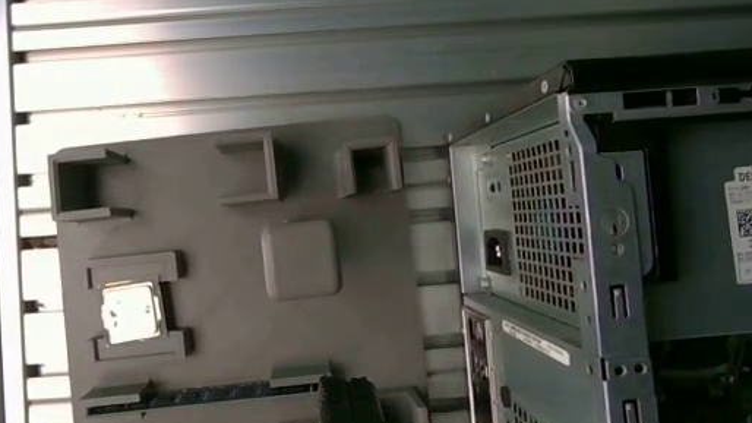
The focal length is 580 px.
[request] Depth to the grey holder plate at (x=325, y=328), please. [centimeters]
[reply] 35.7
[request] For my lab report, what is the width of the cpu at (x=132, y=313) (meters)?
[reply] 0.036
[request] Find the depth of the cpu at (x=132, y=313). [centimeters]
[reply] 34.3
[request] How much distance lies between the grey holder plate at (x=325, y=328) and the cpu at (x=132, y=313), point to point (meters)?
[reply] 0.116
